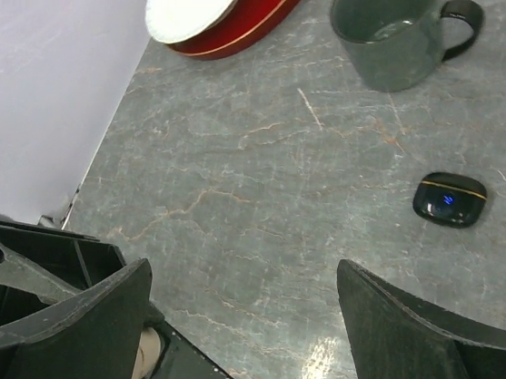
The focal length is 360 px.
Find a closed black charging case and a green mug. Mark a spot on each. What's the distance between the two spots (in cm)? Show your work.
Closed black charging case: at (450, 200), depth ≈ 29.3 cm
Green mug: at (400, 37), depth ≈ 28.6 cm
Difference in the image plane ≈ 14.0 cm
Depth difference = 29.3 - 28.6 = 0.7 cm
Distance = √(difference in the image plane² + depth difference²) = √(14.0² + 0.7²) = 14.0 cm
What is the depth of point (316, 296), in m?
0.356
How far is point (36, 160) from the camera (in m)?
0.630
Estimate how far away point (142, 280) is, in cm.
13.7
